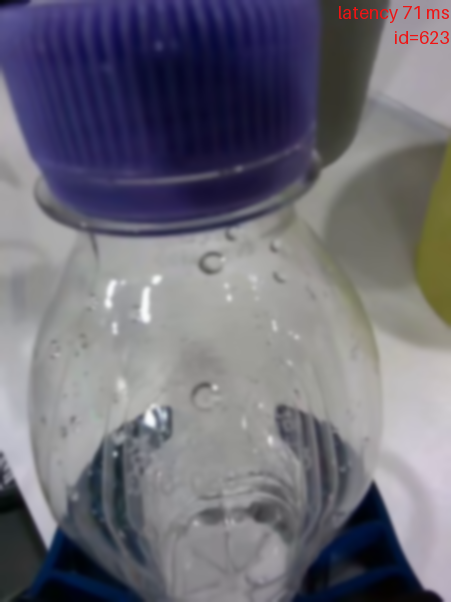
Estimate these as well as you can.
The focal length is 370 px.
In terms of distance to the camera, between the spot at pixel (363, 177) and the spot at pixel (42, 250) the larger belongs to the spot at pixel (42, 250).
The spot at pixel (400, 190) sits 0.387 meters from the camera.
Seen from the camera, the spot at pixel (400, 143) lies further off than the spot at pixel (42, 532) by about 0.056 meters.
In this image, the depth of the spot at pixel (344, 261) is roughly 0.374 meters.
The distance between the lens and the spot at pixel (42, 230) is 0.485 meters.
